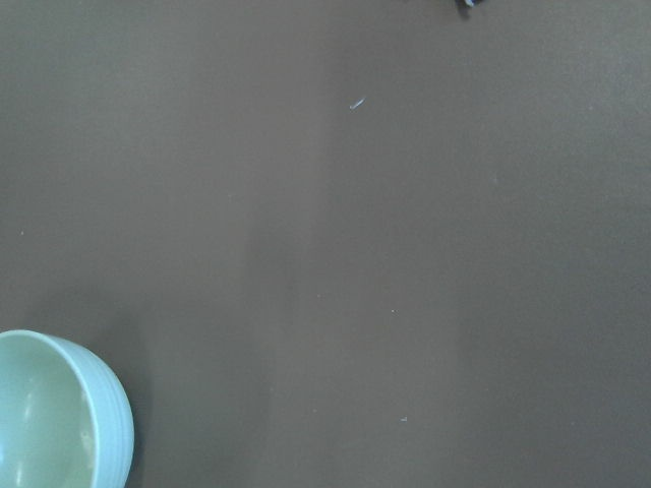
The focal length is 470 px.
(1) how about the spot at pixel [73, 325], is it farther than 20 centimeters from the camera
Solution: Yes
(2) Pick the nearer of the spot at pixel [60, 93] and the spot at pixel [591, 394].
Solution: The spot at pixel [591, 394]
(3) Between the spot at pixel [617, 72] and the spot at pixel [73, 325], what's the distance? Answer in cm.
Solution: 37.1 centimeters
